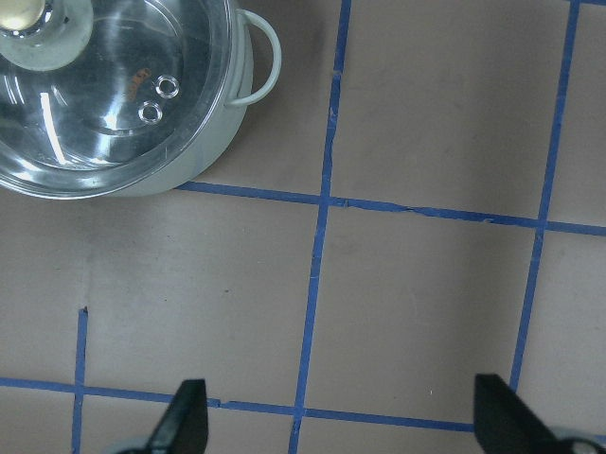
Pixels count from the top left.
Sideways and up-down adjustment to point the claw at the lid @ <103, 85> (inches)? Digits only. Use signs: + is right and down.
(-6.8, -5.8)
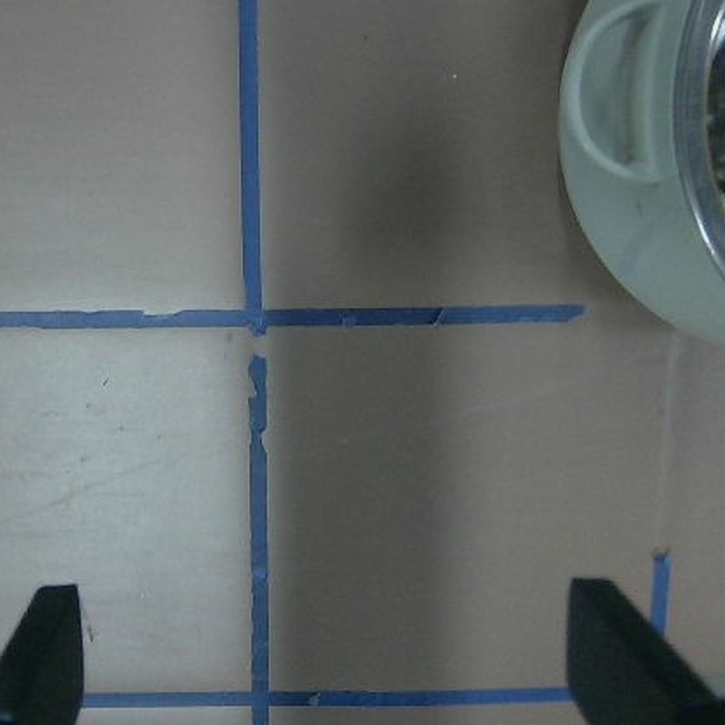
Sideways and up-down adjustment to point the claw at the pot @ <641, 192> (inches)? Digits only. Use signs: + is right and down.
(5.8, -3.5)
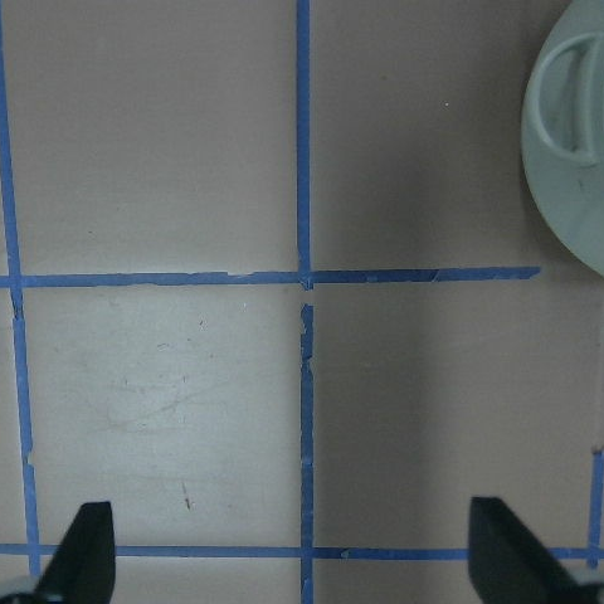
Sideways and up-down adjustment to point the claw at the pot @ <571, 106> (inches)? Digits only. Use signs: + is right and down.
(7.0, -5.9)
